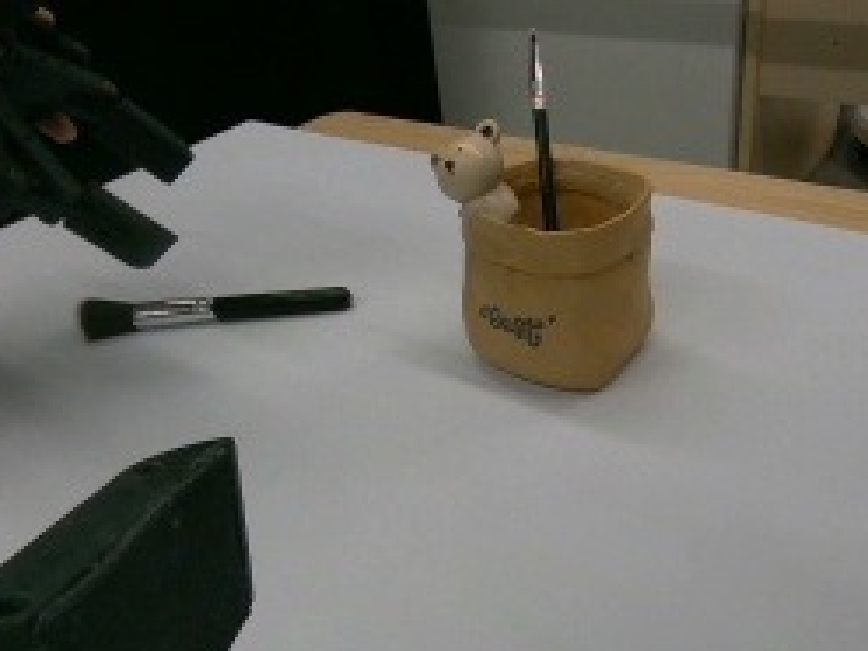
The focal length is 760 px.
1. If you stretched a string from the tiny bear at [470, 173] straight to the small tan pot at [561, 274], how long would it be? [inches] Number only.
2.0
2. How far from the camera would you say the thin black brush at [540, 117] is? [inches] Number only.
13.0
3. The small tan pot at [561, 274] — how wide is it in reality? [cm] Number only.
7.5
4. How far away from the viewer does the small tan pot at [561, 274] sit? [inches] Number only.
11.4
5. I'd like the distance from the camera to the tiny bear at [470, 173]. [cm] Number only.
29.0
